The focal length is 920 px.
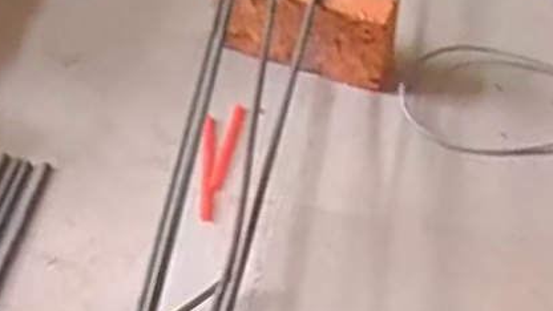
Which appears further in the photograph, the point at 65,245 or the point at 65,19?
the point at 65,19

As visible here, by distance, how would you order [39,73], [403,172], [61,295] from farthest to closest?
[39,73] > [403,172] > [61,295]

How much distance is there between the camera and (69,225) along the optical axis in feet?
2.765

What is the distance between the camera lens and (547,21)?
1.025m

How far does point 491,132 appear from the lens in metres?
0.902

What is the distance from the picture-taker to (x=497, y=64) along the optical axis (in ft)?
3.113

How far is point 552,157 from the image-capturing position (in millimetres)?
877

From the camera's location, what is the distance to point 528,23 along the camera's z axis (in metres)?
1.027

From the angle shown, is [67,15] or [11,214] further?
[67,15]

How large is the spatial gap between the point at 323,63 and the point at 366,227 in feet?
0.650

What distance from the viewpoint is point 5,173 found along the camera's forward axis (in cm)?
88.8

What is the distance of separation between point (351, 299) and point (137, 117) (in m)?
0.290

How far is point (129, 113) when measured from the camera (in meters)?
0.930

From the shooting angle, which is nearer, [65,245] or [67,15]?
[65,245]

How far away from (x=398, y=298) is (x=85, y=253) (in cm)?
27.8

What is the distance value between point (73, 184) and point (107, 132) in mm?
69

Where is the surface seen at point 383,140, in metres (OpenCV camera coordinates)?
(0.105, -0.015, 0.900)

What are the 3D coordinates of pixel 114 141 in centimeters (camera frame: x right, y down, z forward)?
(-15.8, -1.4, 90.6)

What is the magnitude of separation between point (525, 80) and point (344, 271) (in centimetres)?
29.6

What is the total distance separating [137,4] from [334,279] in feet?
1.345

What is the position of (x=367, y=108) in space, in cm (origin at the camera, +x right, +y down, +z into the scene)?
(9.2, -4.8, 92.1)

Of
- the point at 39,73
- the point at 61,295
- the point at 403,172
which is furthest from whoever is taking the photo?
the point at 39,73

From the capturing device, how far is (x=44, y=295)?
0.800m
